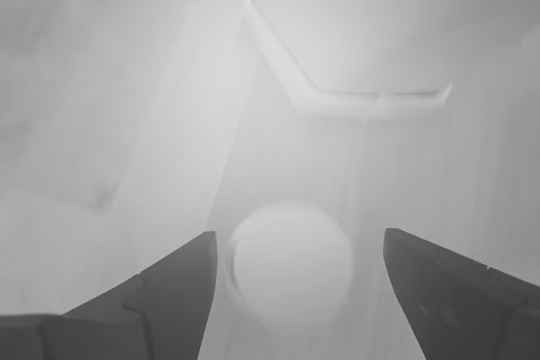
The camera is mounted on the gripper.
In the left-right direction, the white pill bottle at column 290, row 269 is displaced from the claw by 4 mm left.
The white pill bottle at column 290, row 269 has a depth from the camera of 90 mm.
